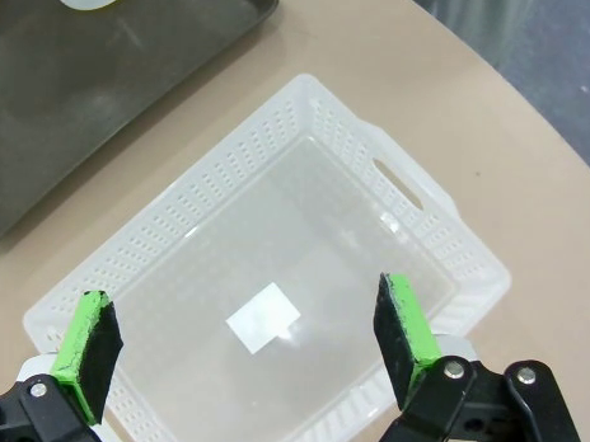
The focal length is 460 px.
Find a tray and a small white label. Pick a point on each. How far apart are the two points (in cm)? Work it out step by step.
Tray: pixel (61, 78), depth ≈ 45.8 cm
Small white label: pixel (263, 318), depth ≈ 36.3 cm
Offset across the image ≈ 30.6 cm
Depth offset = 45.8 - 36.3 = 9.5 cm
Distance = sqrt(offset across the image^2 + depth offset^2) = sqrt(30.6^2 + 9.5^2) = 32.0 cm
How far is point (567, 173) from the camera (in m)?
0.35
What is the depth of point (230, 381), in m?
0.35
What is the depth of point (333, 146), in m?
0.37
